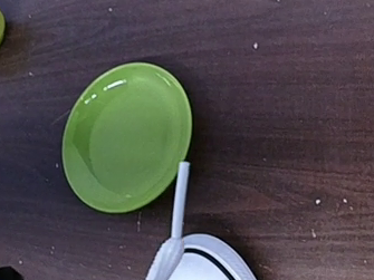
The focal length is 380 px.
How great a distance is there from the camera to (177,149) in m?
0.336

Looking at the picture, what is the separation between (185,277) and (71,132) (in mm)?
206

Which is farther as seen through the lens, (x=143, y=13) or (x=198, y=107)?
(x=143, y=13)

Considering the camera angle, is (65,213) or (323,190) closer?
(323,190)

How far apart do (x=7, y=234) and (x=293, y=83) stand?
1.208ft

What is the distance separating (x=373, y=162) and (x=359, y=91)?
60mm

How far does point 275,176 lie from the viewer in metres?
0.304

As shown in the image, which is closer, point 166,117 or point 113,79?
point 166,117

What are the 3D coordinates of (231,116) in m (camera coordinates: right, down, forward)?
(0.040, -0.021, 0.335)

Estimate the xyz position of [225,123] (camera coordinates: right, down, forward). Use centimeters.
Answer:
(3.5, -1.5, 33.6)

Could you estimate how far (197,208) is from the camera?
1.071ft

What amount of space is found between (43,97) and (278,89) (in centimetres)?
29.4

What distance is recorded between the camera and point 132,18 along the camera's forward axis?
421mm

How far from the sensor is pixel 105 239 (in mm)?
357

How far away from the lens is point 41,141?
0.435m

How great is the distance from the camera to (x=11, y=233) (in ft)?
1.371

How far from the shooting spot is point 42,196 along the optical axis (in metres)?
0.410
